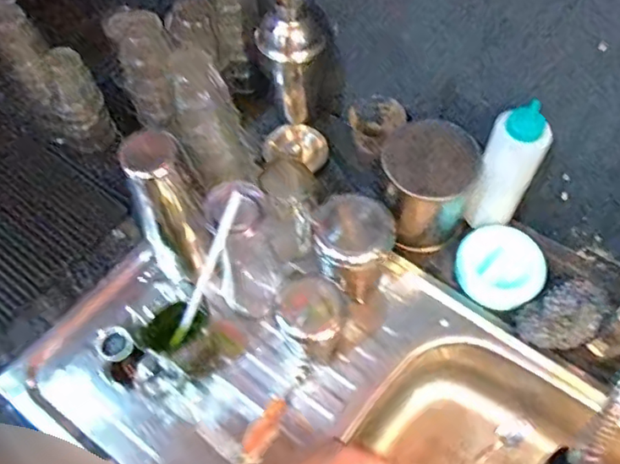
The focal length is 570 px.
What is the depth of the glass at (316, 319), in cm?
64.3
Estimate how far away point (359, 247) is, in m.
0.618
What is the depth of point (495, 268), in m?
0.688
